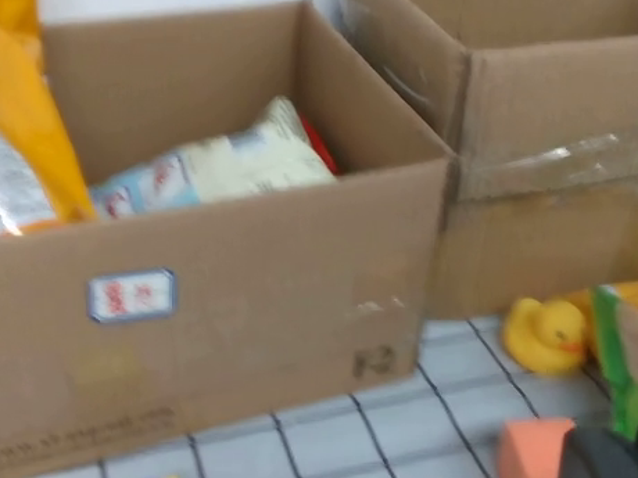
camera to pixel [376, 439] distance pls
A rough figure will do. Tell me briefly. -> About 460 mm.
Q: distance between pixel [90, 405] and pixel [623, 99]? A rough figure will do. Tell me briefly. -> The distance is about 323 mm.
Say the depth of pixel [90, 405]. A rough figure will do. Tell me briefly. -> 406 mm, roughly.
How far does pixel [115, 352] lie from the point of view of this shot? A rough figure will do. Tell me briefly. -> 390 mm from the camera.
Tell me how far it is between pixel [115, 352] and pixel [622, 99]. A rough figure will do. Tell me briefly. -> ~298 mm
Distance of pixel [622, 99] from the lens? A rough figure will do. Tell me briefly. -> It's about 464 mm away.
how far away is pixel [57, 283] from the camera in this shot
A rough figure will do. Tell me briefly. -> Around 354 mm.
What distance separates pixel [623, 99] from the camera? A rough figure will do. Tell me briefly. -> 464 mm or so.
